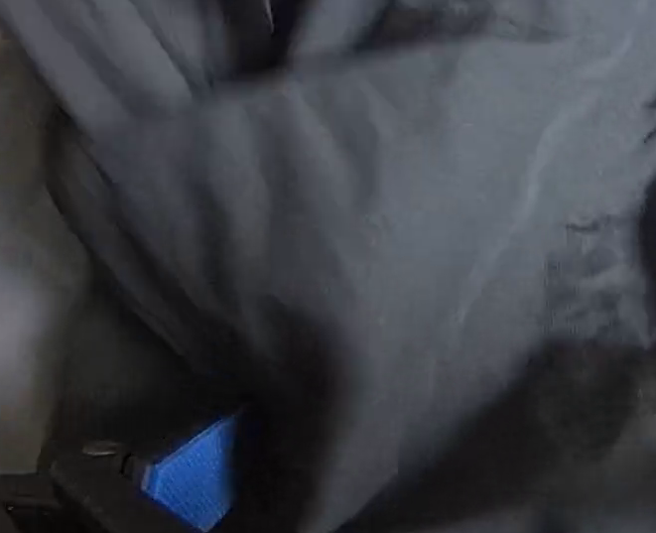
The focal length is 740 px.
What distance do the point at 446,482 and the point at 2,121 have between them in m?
0.192

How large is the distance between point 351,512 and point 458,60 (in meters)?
0.083

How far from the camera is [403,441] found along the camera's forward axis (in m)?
0.125

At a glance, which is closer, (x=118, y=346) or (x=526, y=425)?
(x=526, y=425)

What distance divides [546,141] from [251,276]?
0.063 m

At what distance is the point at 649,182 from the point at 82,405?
13.4cm

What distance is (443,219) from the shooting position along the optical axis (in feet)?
0.427

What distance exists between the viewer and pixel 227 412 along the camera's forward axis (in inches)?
4.76

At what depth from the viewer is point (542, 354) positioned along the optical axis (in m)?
0.132

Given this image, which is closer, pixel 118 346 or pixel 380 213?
pixel 380 213

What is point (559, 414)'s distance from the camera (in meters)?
0.124

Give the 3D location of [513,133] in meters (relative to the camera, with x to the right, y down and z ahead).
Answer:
(0.035, -0.026, 0.136)

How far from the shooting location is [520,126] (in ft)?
0.449

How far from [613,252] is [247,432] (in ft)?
0.260

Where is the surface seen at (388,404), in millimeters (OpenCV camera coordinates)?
(10, 23, 124)

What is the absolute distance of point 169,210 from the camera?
132 mm

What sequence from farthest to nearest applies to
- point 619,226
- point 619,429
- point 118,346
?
point 118,346 > point 619,226 > point 619,429

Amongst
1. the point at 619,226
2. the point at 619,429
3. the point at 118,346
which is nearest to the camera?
the point at 619,429

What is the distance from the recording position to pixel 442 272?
0.130m

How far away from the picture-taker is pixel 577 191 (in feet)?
0.467

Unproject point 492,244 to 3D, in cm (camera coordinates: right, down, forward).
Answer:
(3.0, -0.4, 13.4)

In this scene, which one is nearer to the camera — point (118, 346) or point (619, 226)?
point (619, 226)
